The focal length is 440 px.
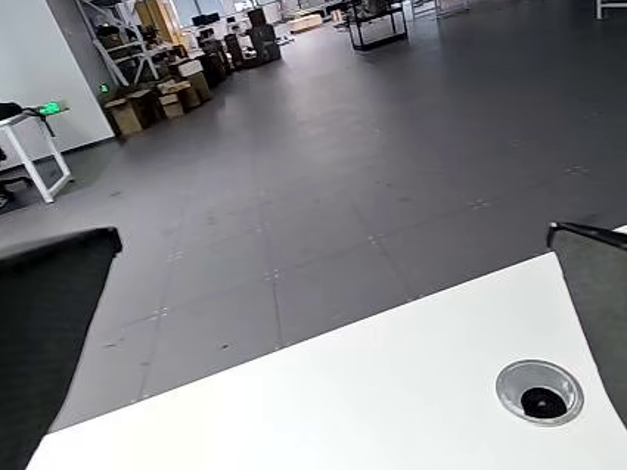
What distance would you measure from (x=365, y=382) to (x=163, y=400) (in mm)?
207

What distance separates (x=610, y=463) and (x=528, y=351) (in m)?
0.11

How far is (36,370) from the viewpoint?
74 mm

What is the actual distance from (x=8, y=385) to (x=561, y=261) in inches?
3.69

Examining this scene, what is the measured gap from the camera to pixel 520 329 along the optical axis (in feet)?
1.28

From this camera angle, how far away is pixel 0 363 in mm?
66

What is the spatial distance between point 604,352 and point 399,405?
0.32 m

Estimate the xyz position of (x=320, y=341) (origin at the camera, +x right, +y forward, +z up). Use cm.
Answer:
(0.8, 46.6, -11.0)

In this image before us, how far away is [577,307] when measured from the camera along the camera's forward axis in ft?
0.26

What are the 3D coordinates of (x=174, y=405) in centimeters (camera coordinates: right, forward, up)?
(-13.2, 45.2, -16.5)

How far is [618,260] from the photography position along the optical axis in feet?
0.21

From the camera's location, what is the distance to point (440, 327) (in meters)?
0.43

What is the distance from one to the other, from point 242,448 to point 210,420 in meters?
0.05

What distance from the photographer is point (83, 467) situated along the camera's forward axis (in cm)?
41.9

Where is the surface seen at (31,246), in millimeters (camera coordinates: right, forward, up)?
(-45, 78, -2)

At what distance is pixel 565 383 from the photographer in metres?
0.33

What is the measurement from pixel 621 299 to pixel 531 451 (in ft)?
0.93

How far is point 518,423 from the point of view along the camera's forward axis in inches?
12.28
